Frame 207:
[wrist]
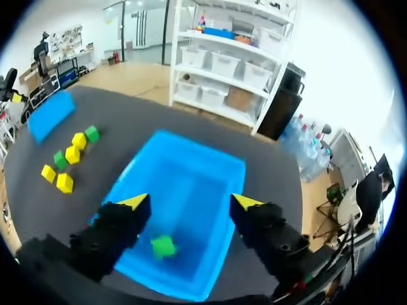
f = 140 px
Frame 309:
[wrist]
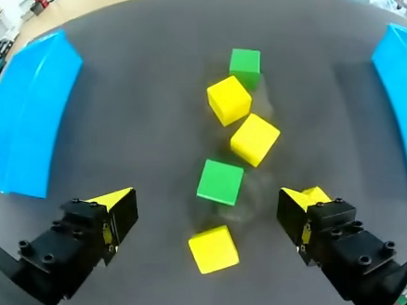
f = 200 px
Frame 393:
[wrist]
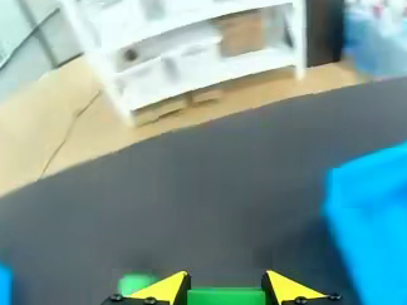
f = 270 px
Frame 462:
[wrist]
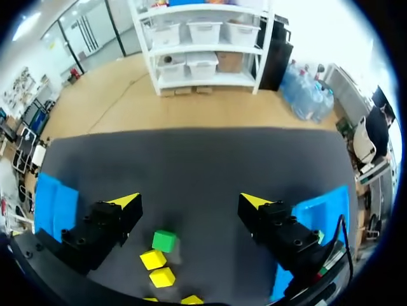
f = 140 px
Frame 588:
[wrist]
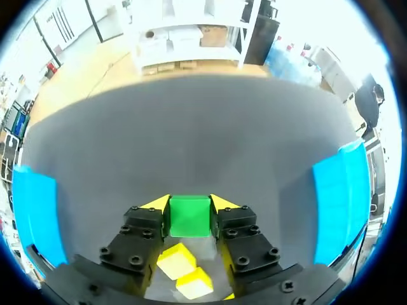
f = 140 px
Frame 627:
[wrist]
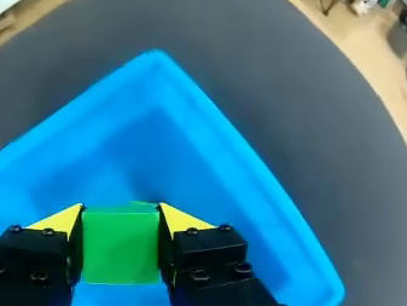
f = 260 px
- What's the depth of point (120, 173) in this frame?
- It's roughly 0.203 meters from the lens.
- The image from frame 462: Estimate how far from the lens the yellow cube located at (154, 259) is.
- The camera is 0.151 meters from the yellow cube located at (154, 259).
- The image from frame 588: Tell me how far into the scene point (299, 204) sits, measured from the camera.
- About 0.138 meters from the camera.
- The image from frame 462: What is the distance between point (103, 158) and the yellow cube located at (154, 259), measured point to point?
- It comes to 0.249 meters.
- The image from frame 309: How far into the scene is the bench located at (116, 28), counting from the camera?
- The depth is 0.261 meters.
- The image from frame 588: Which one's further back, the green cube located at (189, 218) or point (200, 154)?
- Farther: point (200, 154)
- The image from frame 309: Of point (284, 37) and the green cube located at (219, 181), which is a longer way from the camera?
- Point (284, 37) lies farther out.
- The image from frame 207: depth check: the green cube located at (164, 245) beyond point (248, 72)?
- No.
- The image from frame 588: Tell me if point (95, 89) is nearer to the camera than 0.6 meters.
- No.
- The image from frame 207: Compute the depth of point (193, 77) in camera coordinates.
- It's 1.315 meters away.
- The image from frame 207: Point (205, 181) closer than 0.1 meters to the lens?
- No.
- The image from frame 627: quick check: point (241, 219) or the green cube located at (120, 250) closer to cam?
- The green cube located at (120, 250) is closer.
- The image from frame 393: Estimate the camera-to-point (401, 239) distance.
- About 0.198 meters.
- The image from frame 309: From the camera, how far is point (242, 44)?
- Approximately 0.212 meters.
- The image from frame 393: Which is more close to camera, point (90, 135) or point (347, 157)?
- That would be point (347, 157).
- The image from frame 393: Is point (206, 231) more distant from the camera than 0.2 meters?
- Yes.
